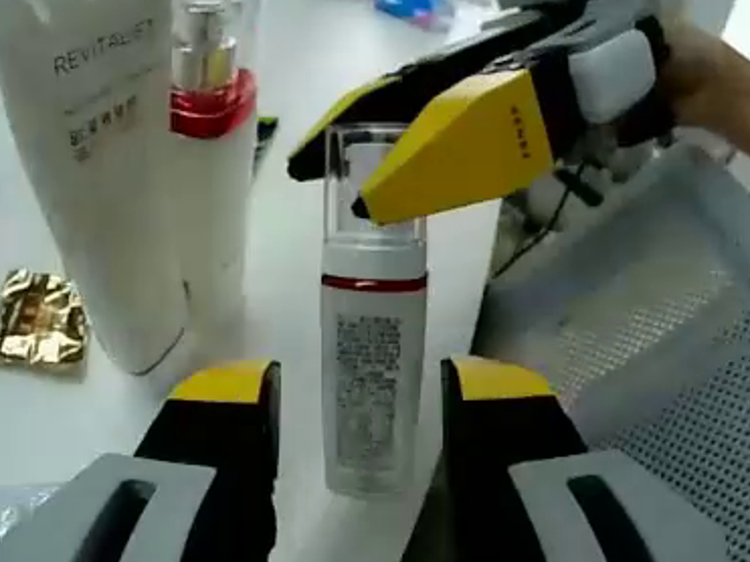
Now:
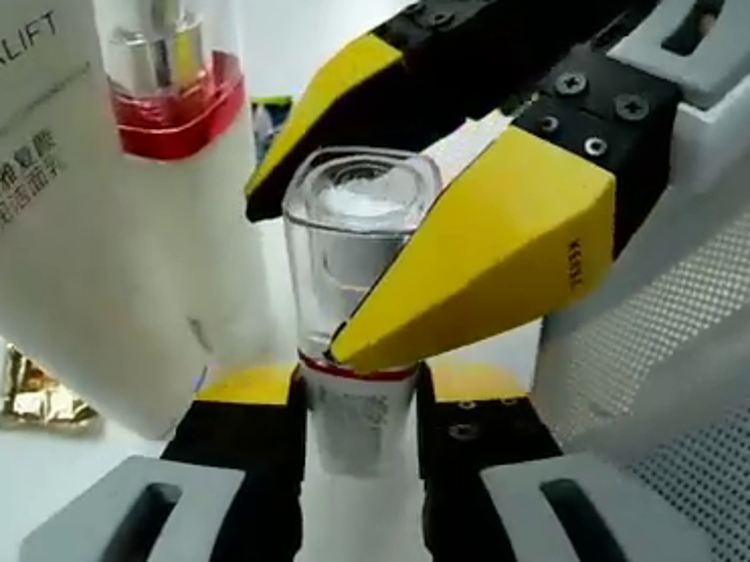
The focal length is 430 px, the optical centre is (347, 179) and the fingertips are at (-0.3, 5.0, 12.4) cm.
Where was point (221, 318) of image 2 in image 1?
[205, 286]
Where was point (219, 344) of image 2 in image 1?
[199, 310]
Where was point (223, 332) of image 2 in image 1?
[204, 299]
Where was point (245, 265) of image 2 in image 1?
[232, 241]
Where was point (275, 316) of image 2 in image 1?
[245, 294]
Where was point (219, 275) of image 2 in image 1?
[212, 245]
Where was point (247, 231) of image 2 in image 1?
[238, 211]
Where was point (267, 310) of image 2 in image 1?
[241, 287]
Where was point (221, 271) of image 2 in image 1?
[214, 242]
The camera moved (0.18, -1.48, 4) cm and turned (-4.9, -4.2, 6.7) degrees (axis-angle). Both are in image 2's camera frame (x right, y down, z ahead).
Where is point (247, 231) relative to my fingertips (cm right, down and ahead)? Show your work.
In image 1: (238, 211)
Lens distortion: small
With the camera's turn undone = (238, 211) rotated by (4.9, 4.2, -6.7) degrees = (274, 184)
Disparity in y = 184 - 231 = -47 px
Pixels from centre = 184 - 179 = 5 px
Depth = (focal length · move down - pixels from centre · move ahead) / disparity = (430 · (-1.48) - 5 · 4) / (-47) = (-636.4 - 20) / (-47) = -656.4 / (-47) = 14.0 cm
Right of the camera = (x - centre x) · depth / focal length = (247 - 347) · 14.0 / 430 = -3.3 cm
Down from the camera = (y - centre y) · depth / focal length = (231 - 179) · 14.0 / 430 = 1.7 cm
Offset = (right, down, depth) - fingertips = (-3.3, 1.7, 14.0) - (-0.3, 5.0, 12.4) = (-3.0, -3.3, 1.6) cm
Is that point where the fingertips would close? no
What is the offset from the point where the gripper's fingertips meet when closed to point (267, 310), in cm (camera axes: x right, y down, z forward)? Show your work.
In image 1: (241, 287)
Lens distortion: small
With the camera's turn undone = (241, 287) rotated by (4.9, 4.2, -6.7) degrees = (286, 257)
Disparity in y = 257 - 310 = -53 px
Pixels from centre = 257 - 179 = 78 px
Depth = (focal length · move down - pixels from centre · move ahead) / disparity = (430 · (-1.48) - 78 · 4) / (-53) = (-636.4 - 312) / (-53) = -948.4 / (-53) = 17.9 cm
Right of the camera ≈ -3.5 cm
Down from the camera ≈ 5.7 cm
Offset = (right, down, depth) - fingertips = (-3.5, 5.7, 17.9) - (-0.3, 5.0, 12.4) = (-3.2, 0.7, 5.5) cm
Is that point where the fingertips would close? no
